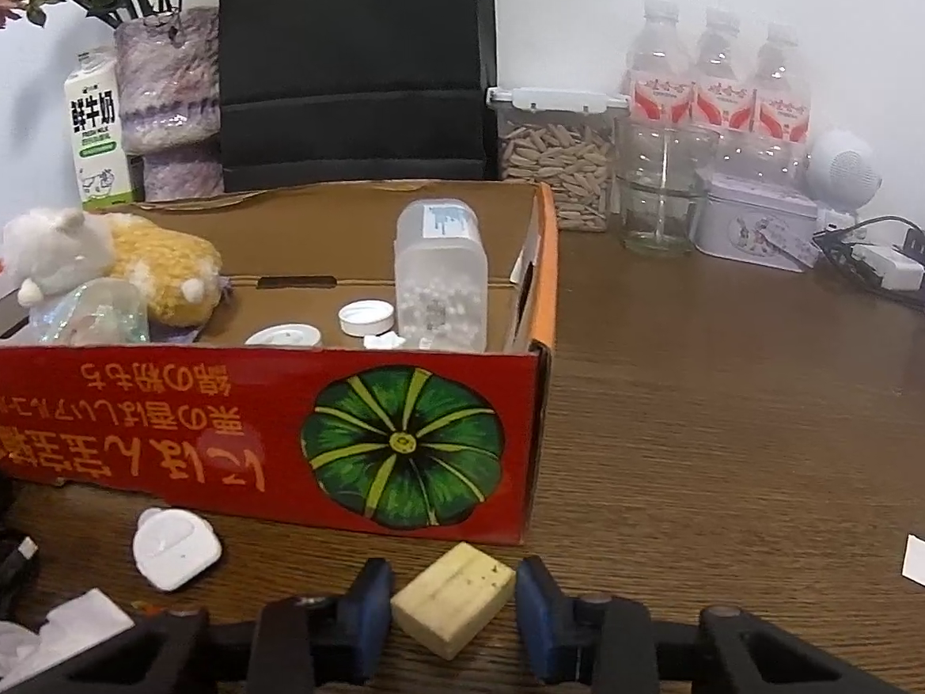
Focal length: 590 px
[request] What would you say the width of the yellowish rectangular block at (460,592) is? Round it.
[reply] My estimate is 2 cm.
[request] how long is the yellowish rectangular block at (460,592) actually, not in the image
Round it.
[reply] 3 cm, roughly.
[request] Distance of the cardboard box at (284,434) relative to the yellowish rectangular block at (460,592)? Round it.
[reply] ~7 cm
